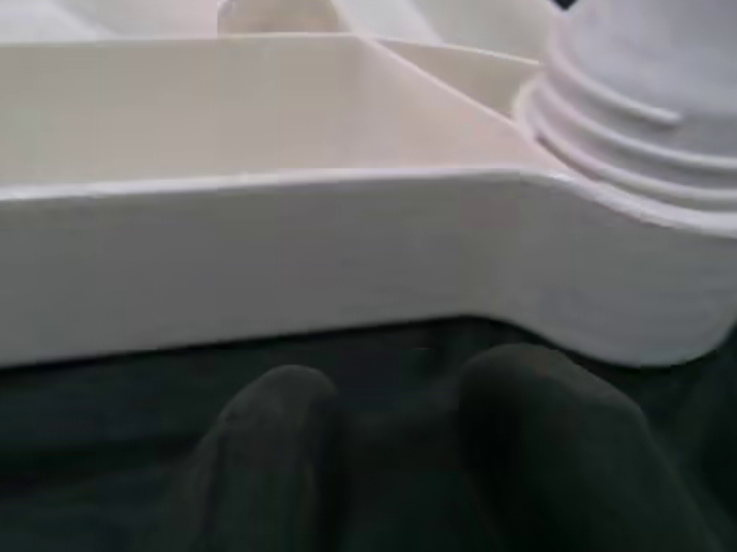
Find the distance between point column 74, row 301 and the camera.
Roughly 114 millimeters.

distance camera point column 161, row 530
63 millimeters.

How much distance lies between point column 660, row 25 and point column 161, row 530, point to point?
98 millimeters or so.

